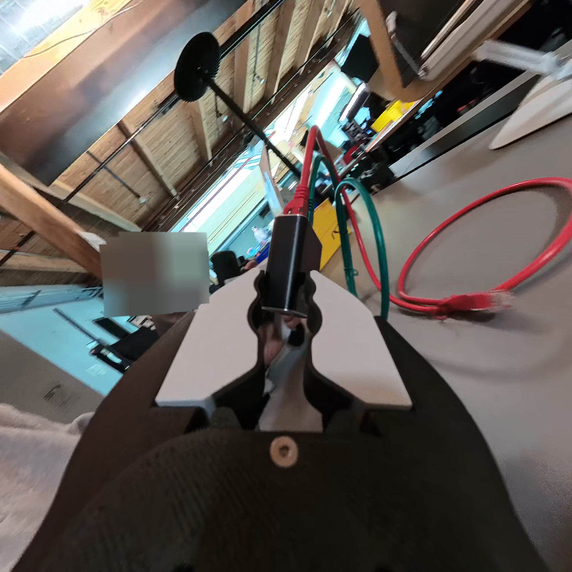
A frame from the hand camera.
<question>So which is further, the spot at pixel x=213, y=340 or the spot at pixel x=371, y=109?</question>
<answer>spot at pixel x=371, y=109</answer>
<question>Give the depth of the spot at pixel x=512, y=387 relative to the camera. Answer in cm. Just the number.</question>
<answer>13.0</answer>
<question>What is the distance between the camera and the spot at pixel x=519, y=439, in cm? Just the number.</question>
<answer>11.4</answer>
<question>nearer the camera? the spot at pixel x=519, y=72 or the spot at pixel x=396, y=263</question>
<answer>spot at pixel x=396, y=263</answer>
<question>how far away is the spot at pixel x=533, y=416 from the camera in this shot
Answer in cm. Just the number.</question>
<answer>11.6</answer>
